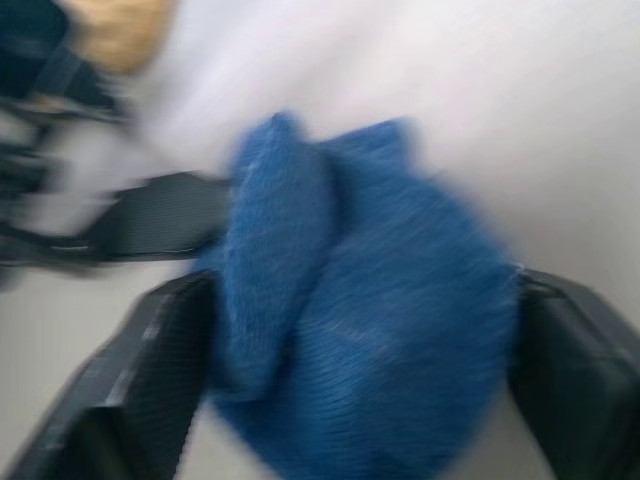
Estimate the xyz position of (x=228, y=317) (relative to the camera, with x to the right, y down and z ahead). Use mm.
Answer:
(-18, 16, 80)

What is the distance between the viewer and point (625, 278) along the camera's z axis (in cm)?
8.7

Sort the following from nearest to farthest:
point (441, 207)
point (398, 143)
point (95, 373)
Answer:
point (95, 373) < point (441, 207) < point (398, 143)

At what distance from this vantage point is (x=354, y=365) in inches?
2.79

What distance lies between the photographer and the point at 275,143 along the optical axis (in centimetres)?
8.8

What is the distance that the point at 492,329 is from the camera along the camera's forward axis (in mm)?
73

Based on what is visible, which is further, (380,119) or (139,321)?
(380,119)

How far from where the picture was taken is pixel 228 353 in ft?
0.260

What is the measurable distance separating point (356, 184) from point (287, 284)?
32 mm

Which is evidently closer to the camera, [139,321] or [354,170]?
[139,321]

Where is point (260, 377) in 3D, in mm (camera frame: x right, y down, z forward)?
(-11, 28, 78)

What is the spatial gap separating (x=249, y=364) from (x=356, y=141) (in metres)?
0.072

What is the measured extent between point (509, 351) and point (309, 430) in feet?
0.136

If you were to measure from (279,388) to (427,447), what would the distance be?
0.099 ft

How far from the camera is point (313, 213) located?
89 mm

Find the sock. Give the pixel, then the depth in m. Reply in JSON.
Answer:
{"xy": [370, 301], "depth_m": 0.078}

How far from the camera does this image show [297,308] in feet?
0.270

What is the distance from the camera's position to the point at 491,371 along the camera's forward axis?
2.85 inches
